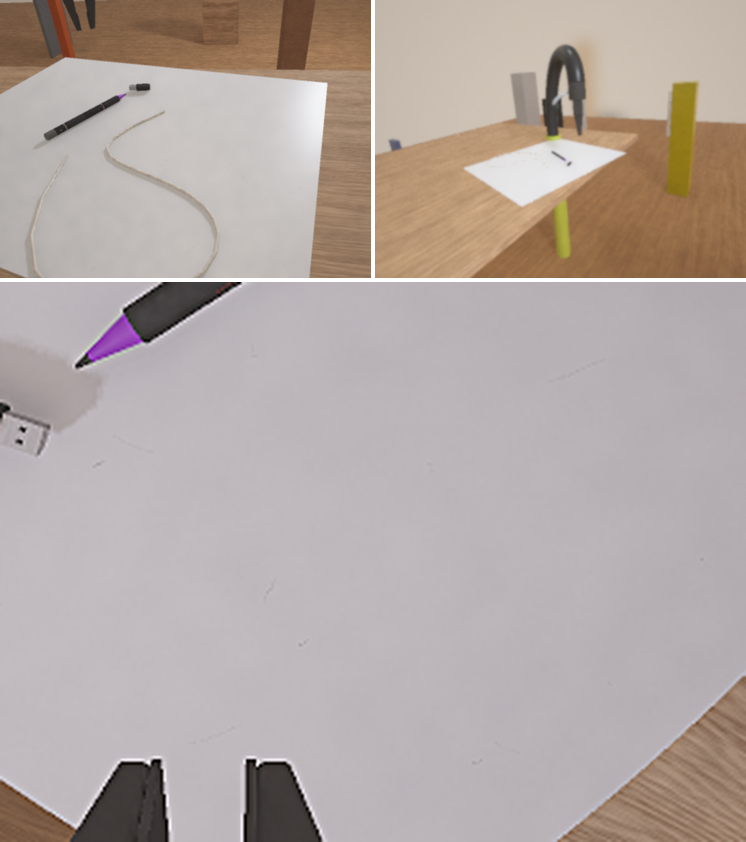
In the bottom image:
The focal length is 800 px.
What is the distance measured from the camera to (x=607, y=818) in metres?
0.276

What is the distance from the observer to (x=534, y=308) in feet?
0.661

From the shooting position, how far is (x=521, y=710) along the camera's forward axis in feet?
0.820

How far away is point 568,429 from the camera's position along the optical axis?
0.216 m

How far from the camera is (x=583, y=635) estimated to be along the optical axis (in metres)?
0.242

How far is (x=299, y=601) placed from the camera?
8.86 inches

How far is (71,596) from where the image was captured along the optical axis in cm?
21.5

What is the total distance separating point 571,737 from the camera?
0.258 m
